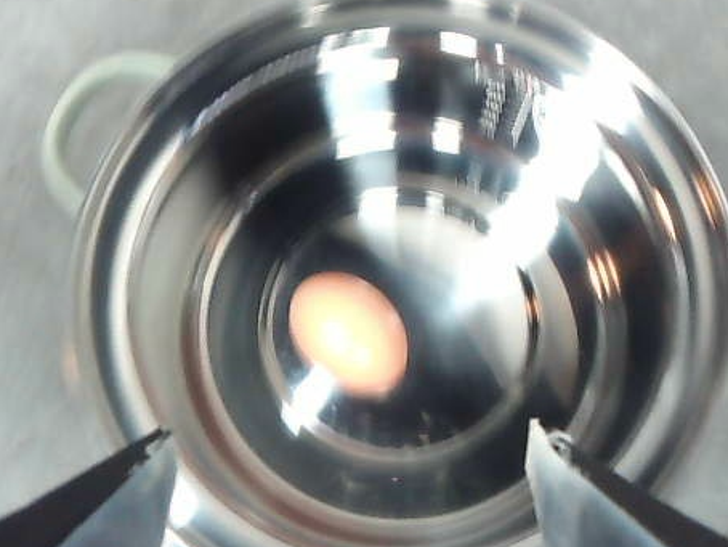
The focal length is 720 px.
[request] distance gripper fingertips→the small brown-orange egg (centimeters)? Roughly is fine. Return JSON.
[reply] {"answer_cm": 21}
